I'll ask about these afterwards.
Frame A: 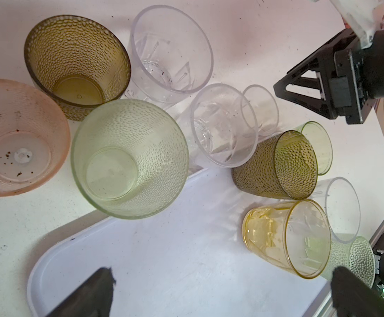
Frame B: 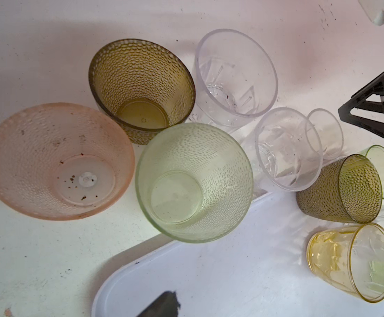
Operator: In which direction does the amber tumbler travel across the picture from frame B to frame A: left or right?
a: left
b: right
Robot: a
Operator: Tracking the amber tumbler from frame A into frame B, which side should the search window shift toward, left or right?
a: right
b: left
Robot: a
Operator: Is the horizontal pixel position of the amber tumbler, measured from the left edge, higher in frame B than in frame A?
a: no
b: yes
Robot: b
